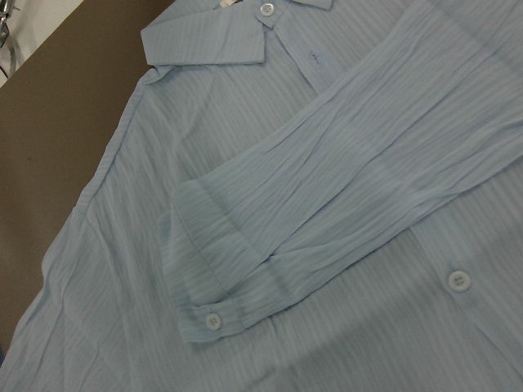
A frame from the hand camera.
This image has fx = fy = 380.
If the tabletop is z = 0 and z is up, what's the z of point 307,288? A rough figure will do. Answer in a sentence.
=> Its height is 0 centimetres.
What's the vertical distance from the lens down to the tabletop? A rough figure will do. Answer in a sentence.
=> It's 27 centimetres up.
